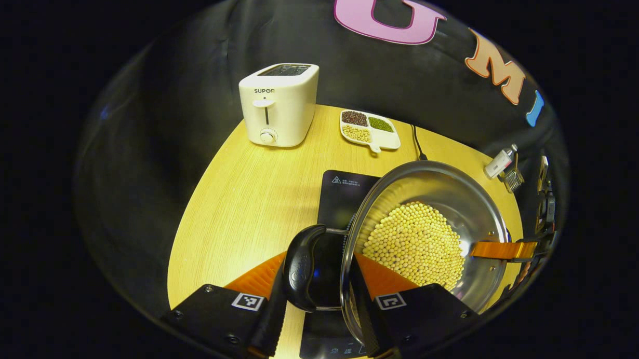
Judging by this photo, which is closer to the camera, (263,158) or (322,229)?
(322,229)

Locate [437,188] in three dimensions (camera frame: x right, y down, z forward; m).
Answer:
(0.171, 0.013, 0.197)

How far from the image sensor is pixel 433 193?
20.5 centimetres

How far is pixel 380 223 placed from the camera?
0.657 ft

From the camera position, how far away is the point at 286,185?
0.289 meters

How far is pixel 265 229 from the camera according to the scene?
9.31 inches

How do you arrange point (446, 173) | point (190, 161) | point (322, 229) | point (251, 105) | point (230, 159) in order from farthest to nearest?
point (190, 161) > point (230, 159) > point (251, 105) > point (446, 173) > point (322, 229)

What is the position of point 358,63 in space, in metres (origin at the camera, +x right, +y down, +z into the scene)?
(0.100, -0.350, 0.326)

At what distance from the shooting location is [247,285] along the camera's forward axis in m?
0.079

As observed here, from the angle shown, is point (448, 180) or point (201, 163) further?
point (201, 163)

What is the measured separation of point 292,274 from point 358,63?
19.66 inches

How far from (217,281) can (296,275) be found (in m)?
0.183

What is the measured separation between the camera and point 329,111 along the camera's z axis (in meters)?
0.448

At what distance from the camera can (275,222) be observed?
0.804 ft

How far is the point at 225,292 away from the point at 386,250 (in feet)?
0.600

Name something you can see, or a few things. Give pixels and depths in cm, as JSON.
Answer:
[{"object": "induction cooktop", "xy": [346, 195], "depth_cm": 23.2}, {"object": "bean-filled pot", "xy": [444, 203], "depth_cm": 20.6}]

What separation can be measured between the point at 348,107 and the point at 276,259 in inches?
19.27

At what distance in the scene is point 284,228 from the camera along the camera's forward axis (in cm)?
24.1
